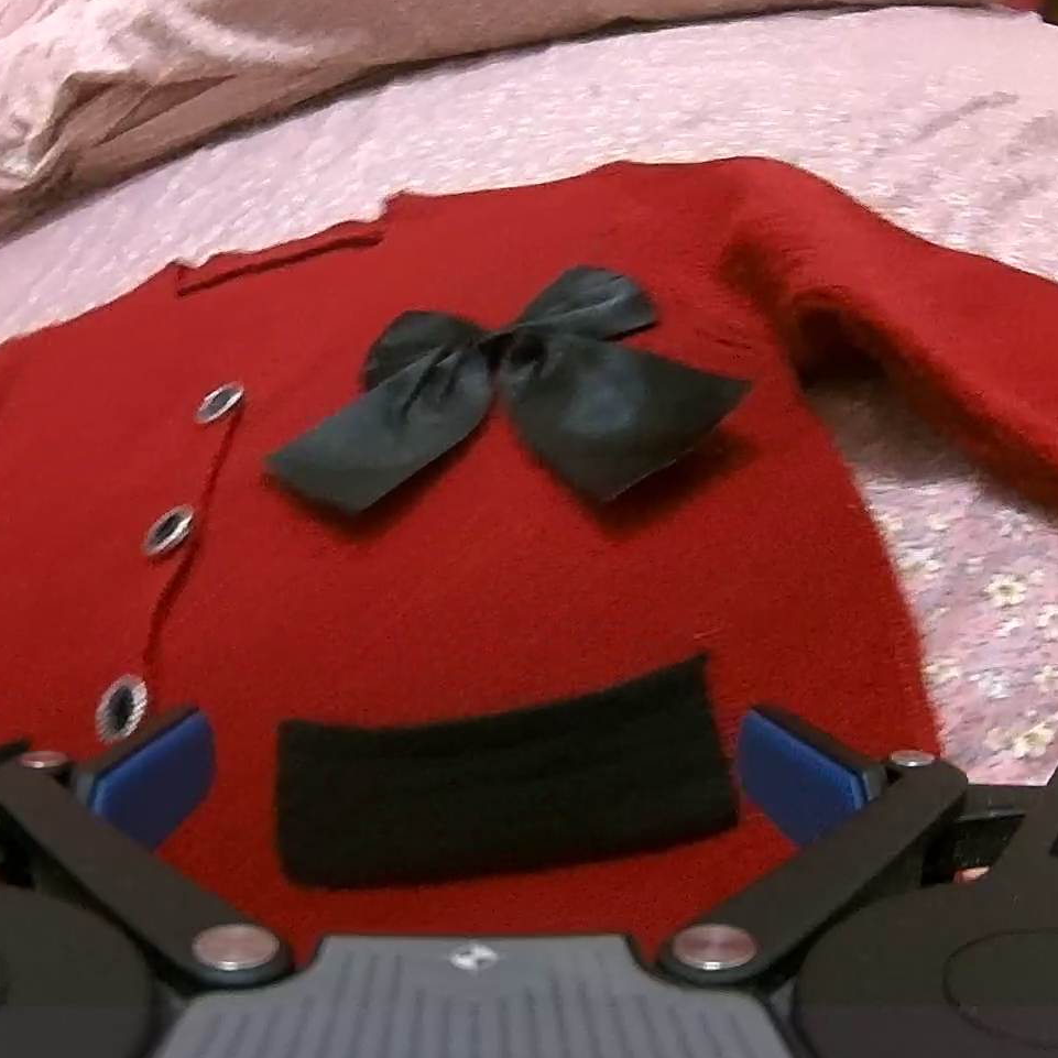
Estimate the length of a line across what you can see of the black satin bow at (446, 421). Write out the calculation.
True size ≈ 14.6 cm
Edge pixels: (269, 468), (677, 362)
Size in pixels = √((677 - 269)² + (468 - 362)²) = 422 px
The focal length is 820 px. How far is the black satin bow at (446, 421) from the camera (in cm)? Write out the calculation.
Depth = focal length · true size / size in pixels = 820 · 14.6 / 422 = 28.4 cm
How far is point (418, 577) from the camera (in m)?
0.24
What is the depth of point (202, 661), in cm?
23.5
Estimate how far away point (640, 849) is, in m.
0.18
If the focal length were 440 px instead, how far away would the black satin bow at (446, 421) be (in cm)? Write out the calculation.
Depth = focal length · true size / size in pixels = 440 · 14.6 / 422 = 15.2 cm
